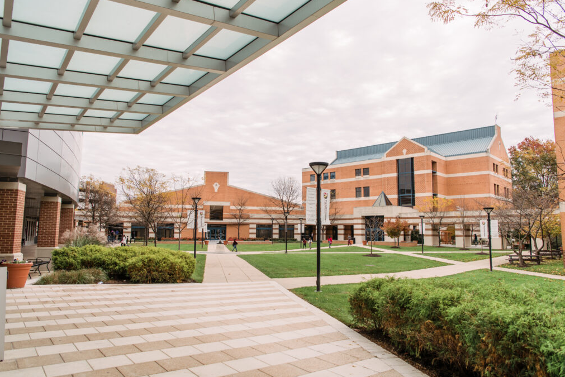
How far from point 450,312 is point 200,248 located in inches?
1372

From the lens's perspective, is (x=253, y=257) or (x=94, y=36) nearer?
(x=94, y=36)

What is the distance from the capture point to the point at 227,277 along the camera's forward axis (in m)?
14.9

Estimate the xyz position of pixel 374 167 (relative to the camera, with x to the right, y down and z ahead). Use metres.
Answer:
(14.36, -3.23, 57.71)

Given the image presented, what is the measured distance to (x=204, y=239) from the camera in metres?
55.8

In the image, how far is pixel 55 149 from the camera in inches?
684

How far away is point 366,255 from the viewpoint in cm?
2876

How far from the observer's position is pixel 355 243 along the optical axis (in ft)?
165

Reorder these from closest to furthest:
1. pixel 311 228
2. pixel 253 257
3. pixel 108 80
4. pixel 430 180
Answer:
pixel 108 80
pixel 253 257
pixel 430 180
pixel 311 228

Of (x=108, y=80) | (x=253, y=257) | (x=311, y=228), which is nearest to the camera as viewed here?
(x=108, y=80)

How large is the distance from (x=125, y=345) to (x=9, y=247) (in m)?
11.2

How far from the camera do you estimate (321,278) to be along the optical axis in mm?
15639

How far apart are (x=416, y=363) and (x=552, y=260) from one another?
26899mm

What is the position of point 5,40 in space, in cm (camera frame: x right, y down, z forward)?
(-431, -230, 573)

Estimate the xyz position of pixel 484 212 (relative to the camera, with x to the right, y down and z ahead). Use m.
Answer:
(23.73, 2.83, 43.32)

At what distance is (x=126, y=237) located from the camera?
40171mm

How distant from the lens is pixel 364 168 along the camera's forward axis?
59176 mm

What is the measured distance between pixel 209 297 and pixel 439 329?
6.93m

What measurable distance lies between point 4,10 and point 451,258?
2999cm

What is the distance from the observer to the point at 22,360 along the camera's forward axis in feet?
16.7

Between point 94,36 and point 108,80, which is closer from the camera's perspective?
point 94,36

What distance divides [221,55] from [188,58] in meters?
0.61

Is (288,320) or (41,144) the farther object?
(41,144)
